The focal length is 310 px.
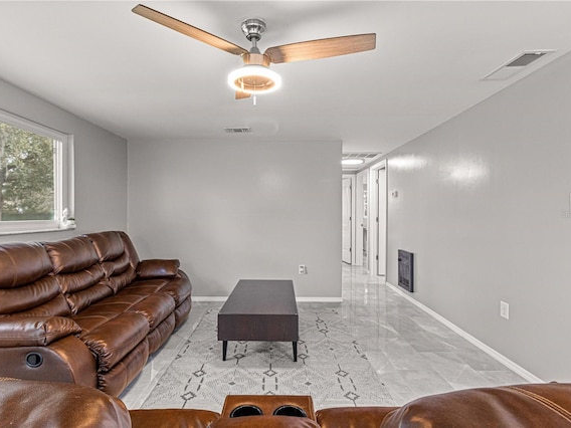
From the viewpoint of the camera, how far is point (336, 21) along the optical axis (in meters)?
1.86

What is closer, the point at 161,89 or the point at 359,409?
the point at 359,409

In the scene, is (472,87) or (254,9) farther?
(472,87)

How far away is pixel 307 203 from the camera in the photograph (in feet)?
15.9

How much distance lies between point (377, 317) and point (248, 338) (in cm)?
206

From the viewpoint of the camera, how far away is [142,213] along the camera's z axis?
15.8 ft

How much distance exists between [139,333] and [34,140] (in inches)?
89.6

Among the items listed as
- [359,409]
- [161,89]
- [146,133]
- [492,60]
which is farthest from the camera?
[146,133]

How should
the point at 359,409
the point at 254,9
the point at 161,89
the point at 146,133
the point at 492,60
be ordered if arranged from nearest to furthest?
the point at 359,409 < the point at 254,9 < the point at 492,60 < the point at 161,89 < the point at 146,133

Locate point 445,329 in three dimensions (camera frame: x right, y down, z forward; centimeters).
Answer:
(184, 132, 368)

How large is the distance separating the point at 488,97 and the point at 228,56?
2506 millimetres

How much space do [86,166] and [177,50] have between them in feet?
8.01

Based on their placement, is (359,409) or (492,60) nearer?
(359,409)

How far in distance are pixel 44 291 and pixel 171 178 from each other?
107 inches

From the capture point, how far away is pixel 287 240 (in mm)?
4847

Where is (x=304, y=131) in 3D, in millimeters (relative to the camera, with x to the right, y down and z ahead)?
(251, -1144, 4351)

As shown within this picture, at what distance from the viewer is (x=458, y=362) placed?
9.39 feet

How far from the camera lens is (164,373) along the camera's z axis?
8.44 ft

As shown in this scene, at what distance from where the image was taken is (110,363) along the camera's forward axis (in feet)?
6.58

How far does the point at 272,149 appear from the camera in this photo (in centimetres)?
484

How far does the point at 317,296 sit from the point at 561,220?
316 centimetres

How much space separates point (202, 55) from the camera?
221 centimetres

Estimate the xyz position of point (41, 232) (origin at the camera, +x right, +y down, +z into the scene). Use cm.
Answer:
(-241, 18, 303)
